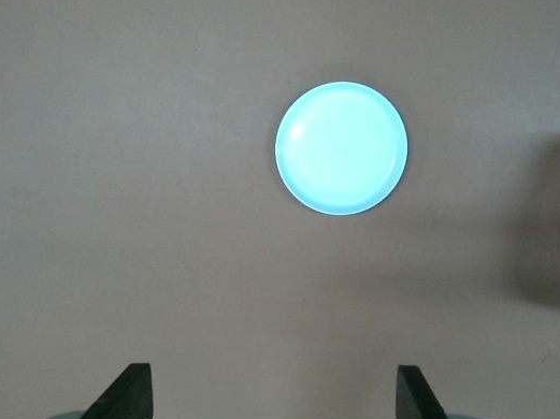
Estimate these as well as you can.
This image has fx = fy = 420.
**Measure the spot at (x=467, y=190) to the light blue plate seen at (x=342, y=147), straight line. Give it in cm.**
roughly 19.3 centimeters

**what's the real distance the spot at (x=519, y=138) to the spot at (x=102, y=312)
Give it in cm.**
roughly 69.1 centimeters

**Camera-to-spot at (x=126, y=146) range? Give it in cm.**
roughly 64.2 centimeters

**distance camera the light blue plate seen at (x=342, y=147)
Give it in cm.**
roughly 60.2 centimeters

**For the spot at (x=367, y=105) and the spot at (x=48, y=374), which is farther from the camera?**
the spot at (x=48, y=374)

